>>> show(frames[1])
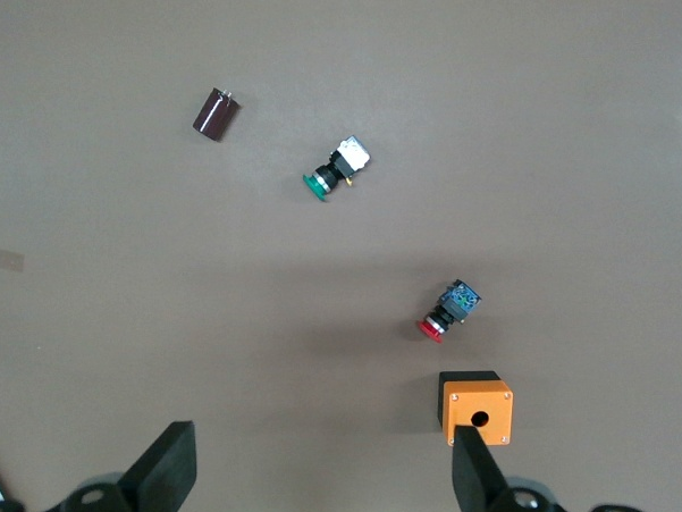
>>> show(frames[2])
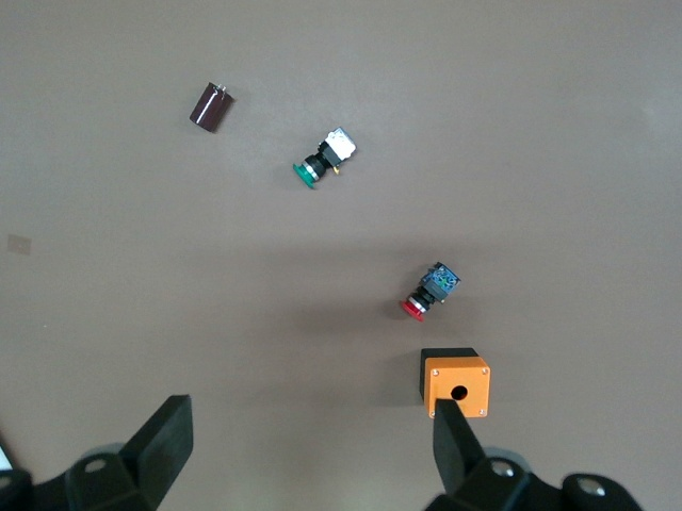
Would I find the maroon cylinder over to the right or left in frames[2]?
left
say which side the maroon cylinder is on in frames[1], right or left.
left
